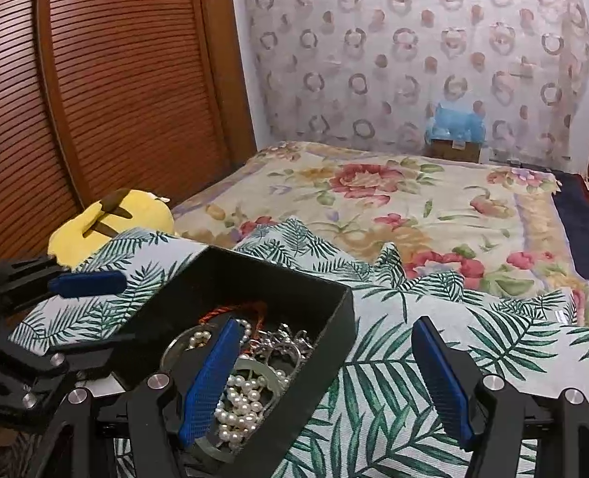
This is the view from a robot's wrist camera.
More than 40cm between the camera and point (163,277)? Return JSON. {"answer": false}
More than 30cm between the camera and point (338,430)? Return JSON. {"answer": false}
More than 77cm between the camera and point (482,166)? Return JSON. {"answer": true}
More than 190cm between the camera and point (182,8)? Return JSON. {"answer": false}
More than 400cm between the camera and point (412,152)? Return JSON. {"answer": false}
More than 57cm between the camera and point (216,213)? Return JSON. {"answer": true}
